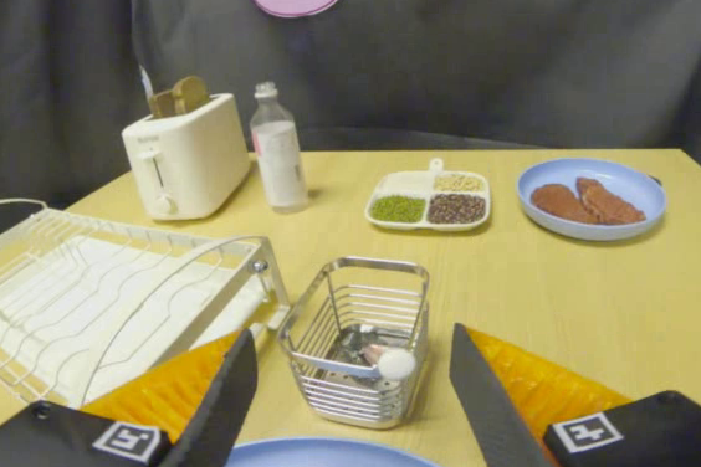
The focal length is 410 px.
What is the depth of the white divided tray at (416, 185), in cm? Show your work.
Physical span ≈ 15.8 cm
Edge pixels: (371, 194), (490, 194)
Apparent span = 490 - 371 = 119 px
Depth = focal length · physical span / apparent span = 410 · 15.8 / 119 = 54.4 cm
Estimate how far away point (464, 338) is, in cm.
13.3
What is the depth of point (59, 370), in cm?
27.5
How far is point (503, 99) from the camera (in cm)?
73.1
